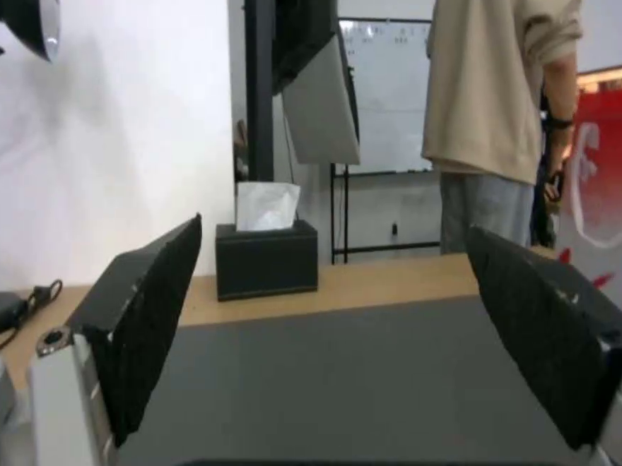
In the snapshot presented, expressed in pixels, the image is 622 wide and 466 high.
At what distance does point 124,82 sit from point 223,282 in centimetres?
38.9

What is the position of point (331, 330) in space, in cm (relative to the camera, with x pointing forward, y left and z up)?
(56.0, -3.4, -12.0)

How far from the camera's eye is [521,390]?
0.420 metres

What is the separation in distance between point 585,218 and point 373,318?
34.9cm

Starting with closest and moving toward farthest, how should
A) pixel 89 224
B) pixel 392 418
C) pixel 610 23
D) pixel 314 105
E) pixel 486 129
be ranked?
pixel 392 418 < pixel 89 224 < pixel 486 129 < pixel 314 105 < pixel 610 23

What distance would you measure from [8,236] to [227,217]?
452 mm

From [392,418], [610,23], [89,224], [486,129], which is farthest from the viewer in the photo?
[610,23]

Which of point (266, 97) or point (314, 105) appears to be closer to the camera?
point (266, 97)

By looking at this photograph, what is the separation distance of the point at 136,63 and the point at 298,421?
25.61 inches

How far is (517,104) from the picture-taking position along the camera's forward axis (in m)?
1.121

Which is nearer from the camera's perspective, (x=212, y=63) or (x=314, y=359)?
(x=314, y=359)

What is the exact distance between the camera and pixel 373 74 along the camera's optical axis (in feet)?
10.124

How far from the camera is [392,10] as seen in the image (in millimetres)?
3006

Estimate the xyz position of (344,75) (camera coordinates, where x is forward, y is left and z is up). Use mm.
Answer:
(1796, -175, 616)

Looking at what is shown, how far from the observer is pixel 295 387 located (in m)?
0.431

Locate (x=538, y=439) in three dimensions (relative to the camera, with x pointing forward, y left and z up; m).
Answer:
(0.353, -0.236, -0.161)

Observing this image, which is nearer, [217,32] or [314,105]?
[217,32]

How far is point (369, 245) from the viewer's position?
3344 millimetres

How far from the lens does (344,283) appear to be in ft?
2.465

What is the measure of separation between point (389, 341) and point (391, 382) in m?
0.092

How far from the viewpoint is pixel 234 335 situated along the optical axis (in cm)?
54.7

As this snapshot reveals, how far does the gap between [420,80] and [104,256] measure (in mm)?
2986

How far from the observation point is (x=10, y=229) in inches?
27.72
